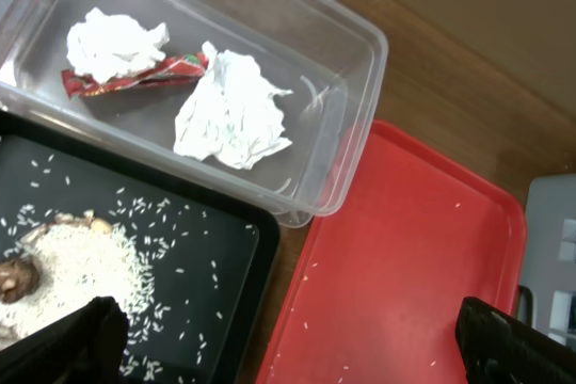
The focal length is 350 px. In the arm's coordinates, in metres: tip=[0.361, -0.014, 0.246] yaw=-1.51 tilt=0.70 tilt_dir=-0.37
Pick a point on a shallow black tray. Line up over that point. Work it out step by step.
Shallow black tray: pixel (240, 241)
Spot straight below the gripper: (201, 269)
Error right in the image ≈ 0.037 m
Error up in the image ≈ 0.028 m
Image right, in the arm's axes = (cos(yaw), sin(yaw)) = (cos(-1.51), sin(-1.51)) = (0.061, -0.998)
Image up, in the arm's axes = (-sin(yaw), cos(yaw)) = (0.998, 0.061)
Move = error right · image right + error up · image up = 0.037 · (0.061, -0.998) + 0.028 · (0.998, 0.061) = (0.030, -0.035) m
Goal = tip + move = (0.361, -0.014) + (0.030, -0.035) = (0.391, -0.049) m
Length of the move = √(0.030² + (-0.035)²) = 0.046 m
Lined up already (within 0.02 m)? 0.046 ≥ 0.02, so no
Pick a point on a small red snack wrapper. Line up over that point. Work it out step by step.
Small red snack wrapper: pixel (178, 70)
Spot straight below the gripper: (201, 269)
Error right in the image ≈ -0.034 m
Error up in the image ≈ 0.184 m
Image right, in the arm's axes = (cos(yaw), sin(yaw)) = (cos(-1.51), sin(-1.51)) = (0.061, -0.998)
Image up, in the arm's axes = (-sin(yaw), cos(yaw)) = (0.998, 0.061)
Move = error right · image right + error up · image up = -0.034 · (0.061, -0.998) + 0.184 · (0.998, 0.061) = (0.182, 0.045) m
Goal = tip + move = (0.361, -0.014) + (0.182, 0.045) = (0.543, 0.031) m
Length of the move = √(0.182² + 0.045²) = 0.187 m
Lined up already (within 0.02 m)? 0.187 ≥ 0.02, so no
